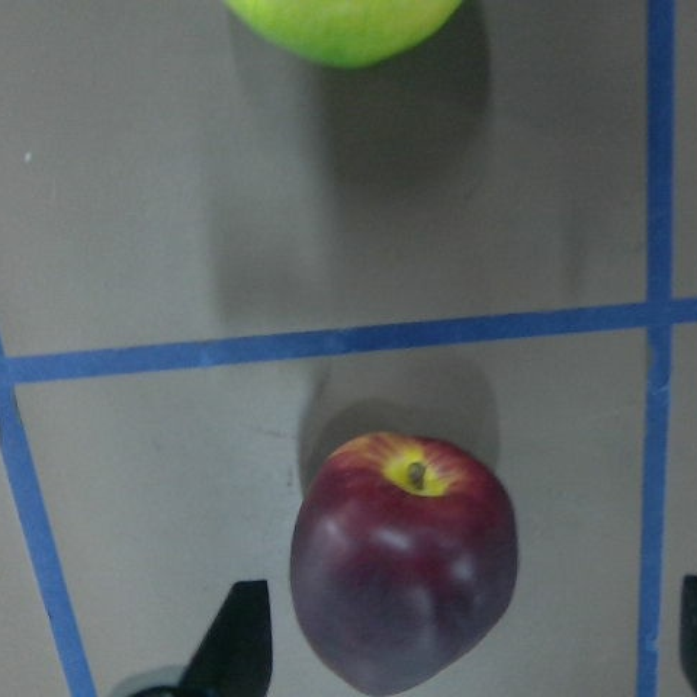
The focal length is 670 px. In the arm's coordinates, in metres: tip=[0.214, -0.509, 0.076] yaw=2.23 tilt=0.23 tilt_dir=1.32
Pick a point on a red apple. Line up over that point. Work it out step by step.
Red apple: pixel (404, 565)
Where the gripper would land: (441, 503)
Error right in the picture ≈ -0.013 m
Error up in the picture ≈ -0.012 m
Picture right, in the arm's axes = (cos(yaw), sin(yaw)) = (cos(2.23), sin(2.23)) = (-0.612, 0.790)
Picture up, in the arm's axes = (-sin(yaw), cos(yaw)) = (-0.790, -0.612)
Move = error right × picture right + error up × picture up = -0.013 × (-0.612, 0.790) + (-0.012) × (-0.790, -0.612) = (0.017, -0.003) m
New position = tip + move = (0.214, -0.509) + (0.017, -0.003) = (0.231, -0.512) m
Length of the move = √(0.017² + (-0.003)²) = 0.017 m
Already lined up (within 0.02 m)? 0.017 < 0.02, so yes
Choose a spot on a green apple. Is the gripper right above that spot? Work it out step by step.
Green apple: pixel (333, 32)
Where the gripper would land: (441, 503)
Error right in the picture ≈ -0.024 m
Error up in the picture ≈ 0.131 m
Picture right, in the arm's axes = (cos(yaw), sin(yaw)) = (cos(2.23), sin(2.23)) = (-0.612, 0.790)
Picture up, in the arm's axes = (-sin(yaw), cos(yaw)) = (-0.790, -0.612)
Move = error right × picture right + error up × picture up = -0.024 × (-0.612, 0.790) + 0.131 × (-0.790, -0.612) = (-0.089, -0.099) m
New position = tip + move = (0.214, -0.509) + (-0.089, -0.099) = (0.125, -0.608) m
Length of the move = √((-0.089)² + (-0.099)²) = 0.133 m
Lined up (within 0.02 m)? 0.133 ≥ 0.02, so no
